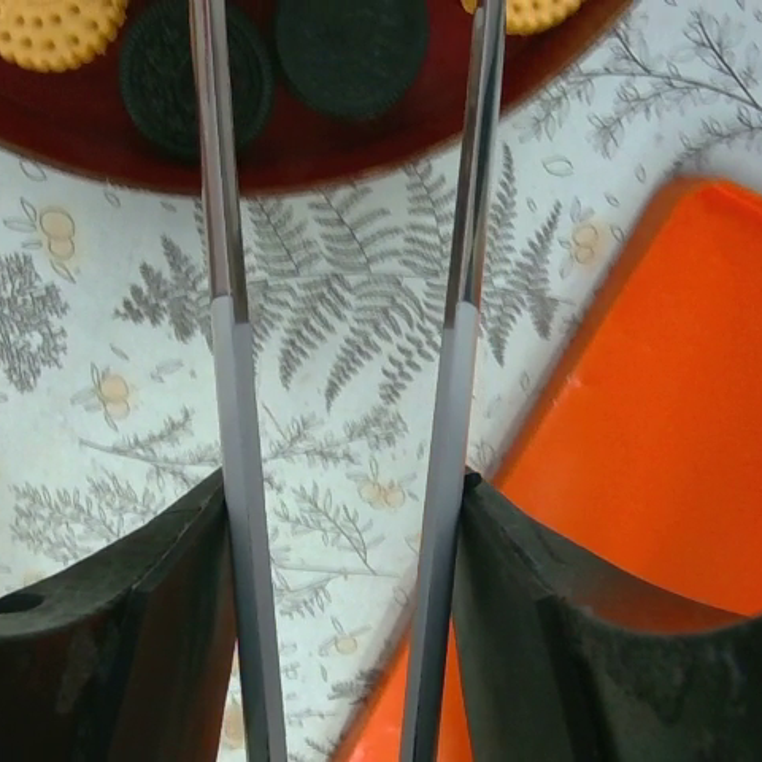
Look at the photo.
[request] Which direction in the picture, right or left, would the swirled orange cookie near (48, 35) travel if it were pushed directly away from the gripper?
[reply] left
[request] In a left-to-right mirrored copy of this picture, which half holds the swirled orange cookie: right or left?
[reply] right
